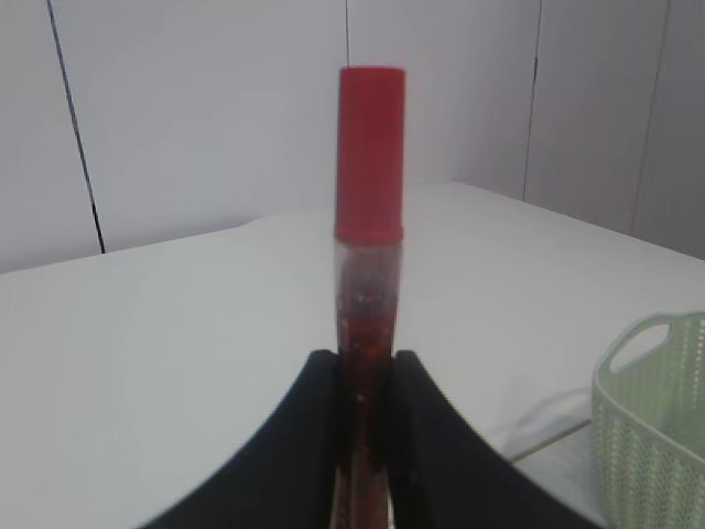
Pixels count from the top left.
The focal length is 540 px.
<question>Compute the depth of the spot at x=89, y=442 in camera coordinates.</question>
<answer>39.6 cm</answer>
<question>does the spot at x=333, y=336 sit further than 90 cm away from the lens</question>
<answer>No</answer>
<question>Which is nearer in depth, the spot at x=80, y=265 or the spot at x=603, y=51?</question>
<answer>The spot at x=80, y=265</answer>
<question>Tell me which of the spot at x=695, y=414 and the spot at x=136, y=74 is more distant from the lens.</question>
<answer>The spot at x=136, y=74</answer>
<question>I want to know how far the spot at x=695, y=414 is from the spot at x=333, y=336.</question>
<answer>29.3 cm</answer>
